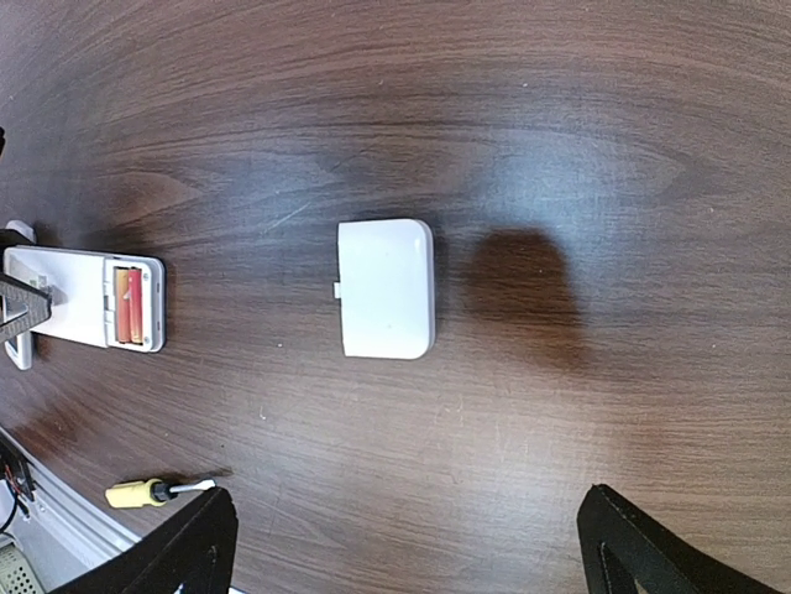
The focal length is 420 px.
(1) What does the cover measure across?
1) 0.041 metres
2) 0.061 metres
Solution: 1
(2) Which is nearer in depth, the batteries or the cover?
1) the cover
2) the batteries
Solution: 1
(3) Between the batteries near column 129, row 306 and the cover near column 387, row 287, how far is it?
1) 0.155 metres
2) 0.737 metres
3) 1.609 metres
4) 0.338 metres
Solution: 1
